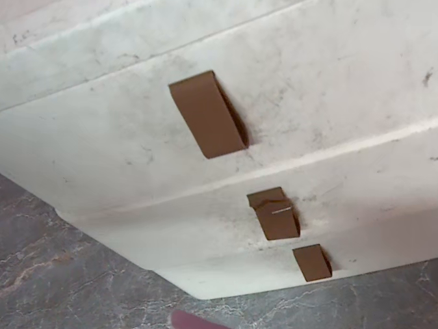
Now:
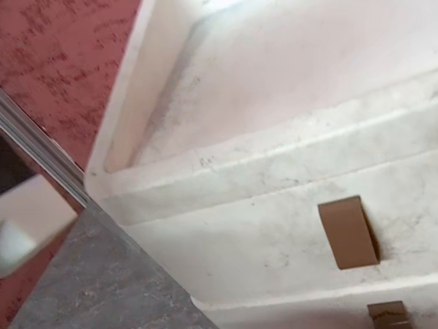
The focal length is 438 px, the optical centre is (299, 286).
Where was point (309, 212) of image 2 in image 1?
[160, 95]
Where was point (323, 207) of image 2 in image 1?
[174, 87]
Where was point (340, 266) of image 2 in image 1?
[208, 154]
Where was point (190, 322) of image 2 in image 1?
[75, 239]
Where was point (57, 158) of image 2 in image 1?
out of view
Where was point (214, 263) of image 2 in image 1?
[68, 166]
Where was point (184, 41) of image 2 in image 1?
out of view
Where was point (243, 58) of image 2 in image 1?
out of view
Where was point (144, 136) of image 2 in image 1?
out of view
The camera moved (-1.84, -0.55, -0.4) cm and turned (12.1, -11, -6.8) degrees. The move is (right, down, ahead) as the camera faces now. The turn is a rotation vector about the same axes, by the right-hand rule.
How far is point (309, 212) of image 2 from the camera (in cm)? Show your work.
In image 1: (160, 95)
Lens distortion: small, but non-square pixels can throw off triangulation
Depth ≈ 20.4 cm
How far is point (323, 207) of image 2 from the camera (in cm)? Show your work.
In image 1: (174, 87)
Lens distortion: small, but non-square pixels can throw off triangulation
Depth ≈ 19.8 cm
